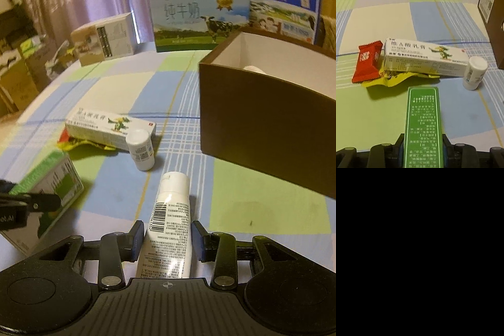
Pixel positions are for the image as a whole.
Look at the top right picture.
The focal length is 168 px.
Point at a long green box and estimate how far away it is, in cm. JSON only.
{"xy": [423, 124], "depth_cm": 13.7}
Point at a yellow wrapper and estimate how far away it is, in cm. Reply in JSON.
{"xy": [392, 79], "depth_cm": 21.9}
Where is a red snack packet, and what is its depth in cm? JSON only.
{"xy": [368, 61], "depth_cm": 22.9}
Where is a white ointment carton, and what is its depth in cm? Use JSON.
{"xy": [426, 59], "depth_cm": 21.6}
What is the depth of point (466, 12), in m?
0.374
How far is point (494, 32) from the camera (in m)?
0.291
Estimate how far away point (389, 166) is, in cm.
10.3
